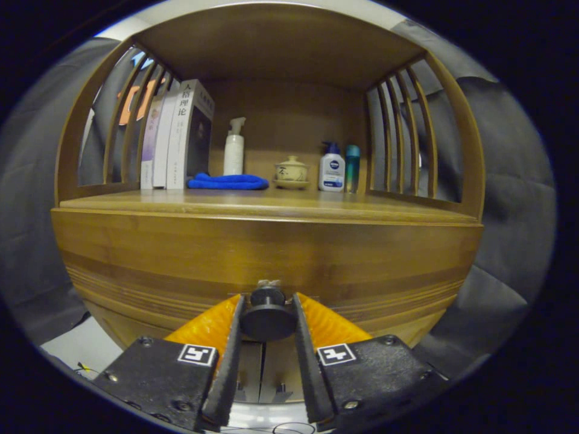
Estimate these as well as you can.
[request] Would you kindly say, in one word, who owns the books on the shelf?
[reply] Unknown
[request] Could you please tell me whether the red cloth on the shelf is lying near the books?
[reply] The cloth near the books is actually blue, not red.
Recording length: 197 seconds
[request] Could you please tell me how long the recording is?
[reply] The recording is 197 seconds long.
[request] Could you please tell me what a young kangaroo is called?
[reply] A joey
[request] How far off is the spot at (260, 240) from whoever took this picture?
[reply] About 14.2 cm
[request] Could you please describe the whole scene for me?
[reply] A wooden cabinet with an open shelf and slatted sides holds upright books, a blue cloth, some bottles and a small lidded pot. Below the shelf is a wooden front with a dark round knob, and a black and orange gripper reaches toward it. Grey fabric hangs around the cabinet.
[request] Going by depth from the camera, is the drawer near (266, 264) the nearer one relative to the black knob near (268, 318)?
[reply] No
